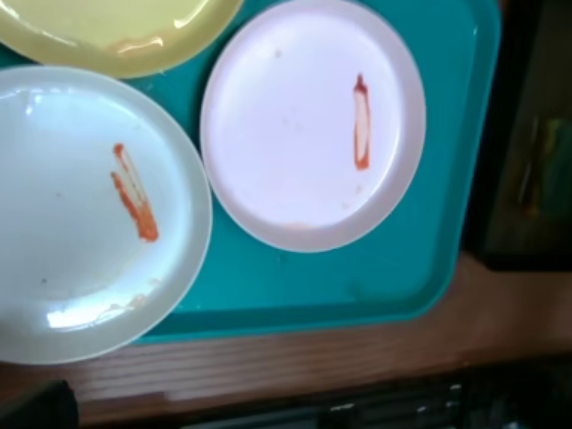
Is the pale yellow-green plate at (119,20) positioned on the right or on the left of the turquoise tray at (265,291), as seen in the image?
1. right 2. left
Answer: 2
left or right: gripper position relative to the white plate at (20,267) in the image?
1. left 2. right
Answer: 2
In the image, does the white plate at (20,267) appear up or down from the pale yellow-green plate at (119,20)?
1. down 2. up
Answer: 1
